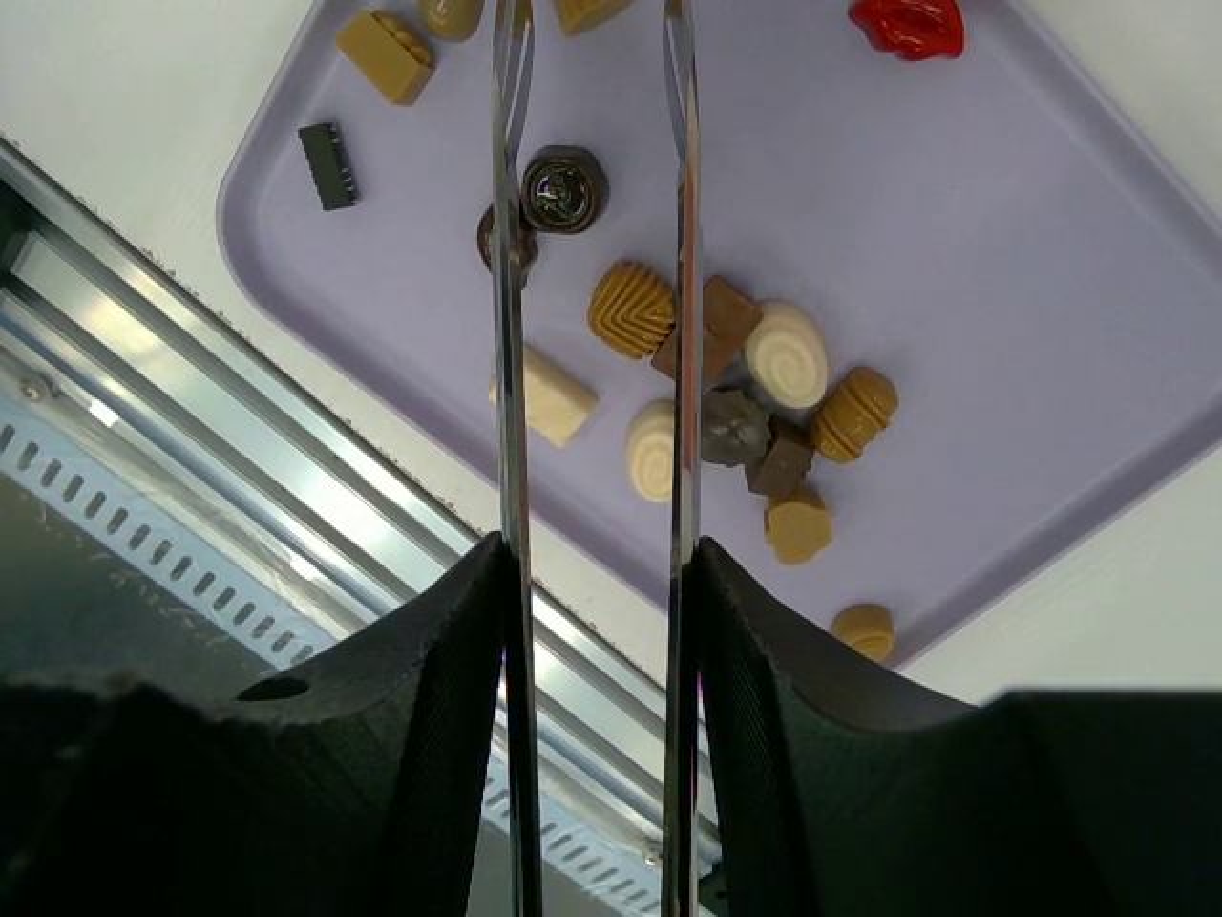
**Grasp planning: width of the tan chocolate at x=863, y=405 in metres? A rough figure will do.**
0.02 m

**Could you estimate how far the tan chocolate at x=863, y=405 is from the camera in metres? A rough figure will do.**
0.25 m

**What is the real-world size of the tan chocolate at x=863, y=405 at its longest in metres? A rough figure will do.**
0.03 m

